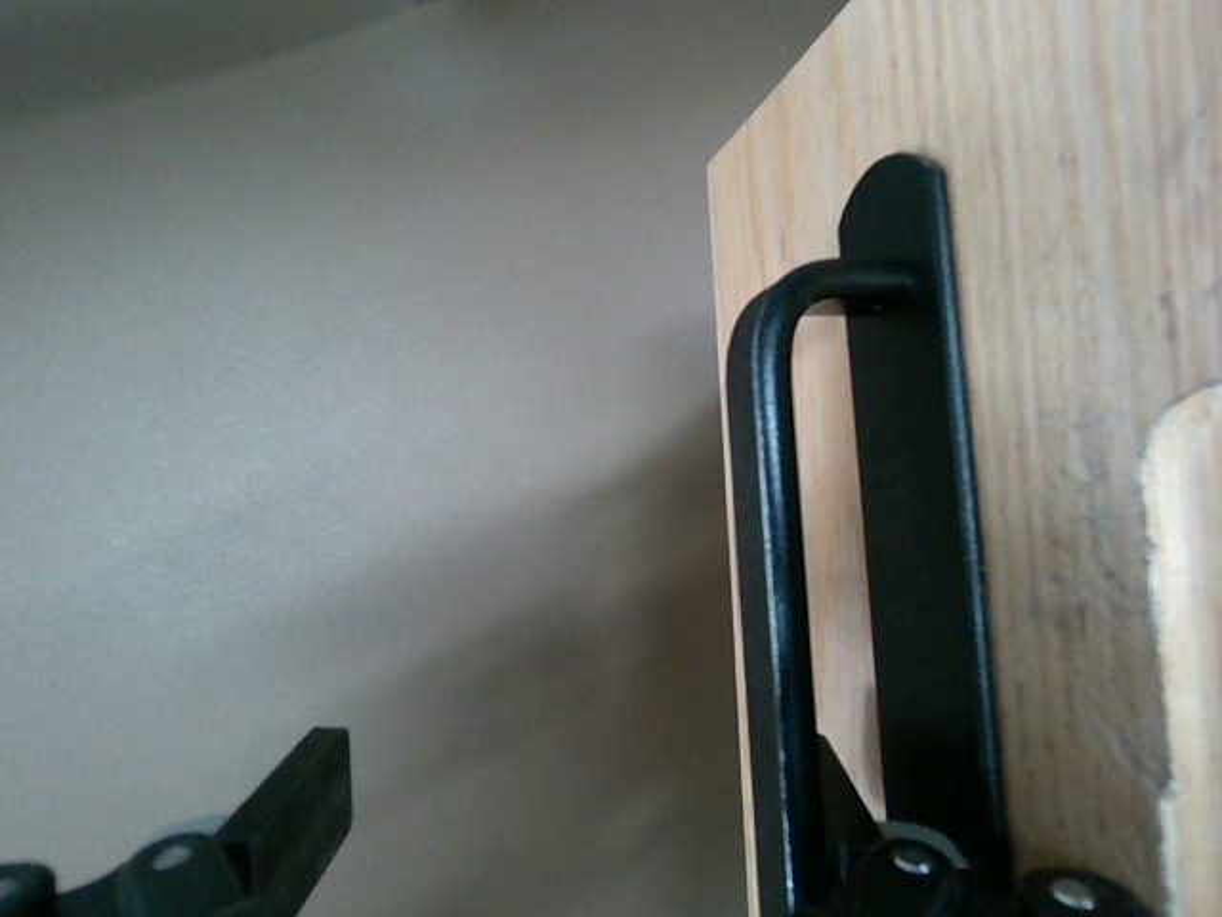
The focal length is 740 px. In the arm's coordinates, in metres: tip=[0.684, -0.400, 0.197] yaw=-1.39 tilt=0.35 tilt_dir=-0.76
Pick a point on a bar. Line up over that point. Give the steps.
Bar: at (764, 574)
Where the gripper would land: (477, 603)
Offset right in the picture ≈ 0.019 m
Offset up in the picture ≈ 0.033 m
Picture right, in the arm's axes = (cos(yaw), sin(yaw)) = (cos(-1.39), sin(-1.39)) = (0.180, -0.984)
Picture up, in the arm's axes = (-sin(yaw), cos(yaw)) = (0.984, 0.180)
Move = offset right * picture right + offset up * picture up = 0.019 * (0.180, -0.984) + 0.033 * (0.984, 0.180) = (0.036, -0.013) m
Goal = tip + move = (0.684, -0.400) + (0.036, -0.013) = (0.720, -0.413) m
Distance to move = sqrt(0.036^2 + (-0.013)^2) = 0.038 m
Lined up to begin with (within 0.02 m)? 0.038 >= 0.02, so no
